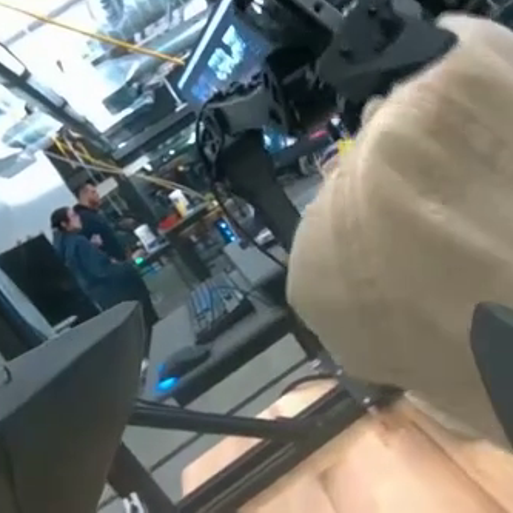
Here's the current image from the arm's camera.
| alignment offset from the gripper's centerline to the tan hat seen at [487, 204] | Right: 64 millimeters, then up: 7 millimeters. |
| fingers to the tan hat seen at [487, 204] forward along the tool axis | 67 millimeters. |
